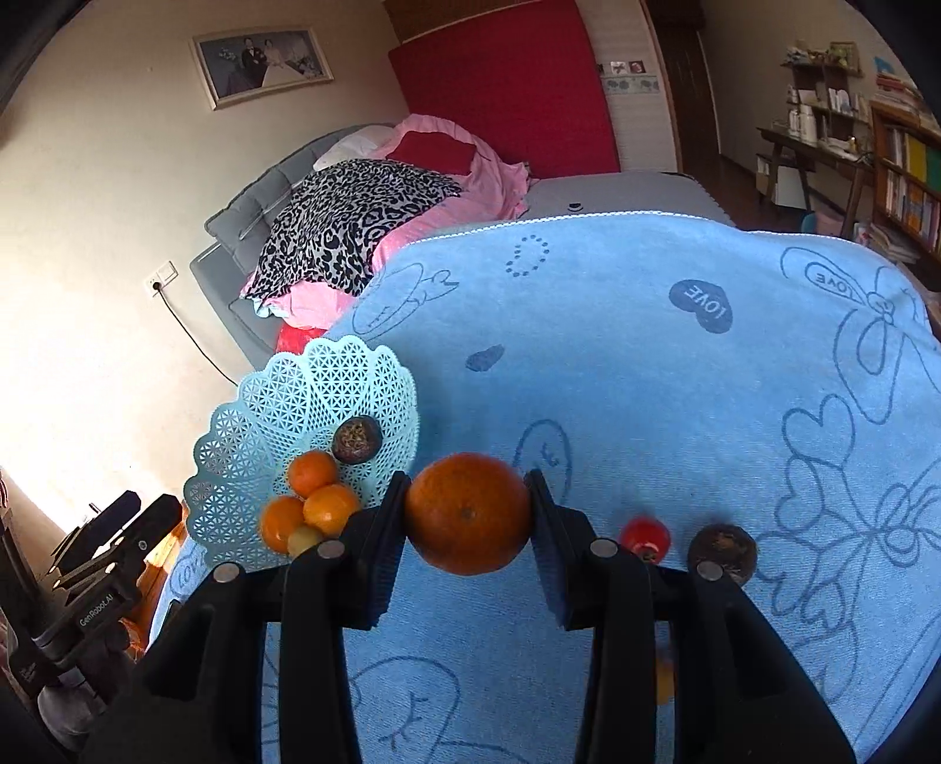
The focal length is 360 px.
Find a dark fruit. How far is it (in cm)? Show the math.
Location: (357, 439)
Edges: (350, 418), (362, 463)
Size in pixels = √((362 - 350)² + (463 - 418)²) = 47 px
Physical size ≈ 3.6 cm
Distance = focal length · physical size / size in pixels = 360 · 3.6 / 47 = 27.6 cm
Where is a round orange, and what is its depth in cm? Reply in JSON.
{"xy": [469, 515], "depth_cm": 9.8}
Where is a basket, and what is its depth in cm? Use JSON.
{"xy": [289, 409], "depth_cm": 31.3}
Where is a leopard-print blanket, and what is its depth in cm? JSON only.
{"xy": [324, 237], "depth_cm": 107.7}
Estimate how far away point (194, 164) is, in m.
1.190
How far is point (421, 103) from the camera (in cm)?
266.9
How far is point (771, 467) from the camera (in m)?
0.167
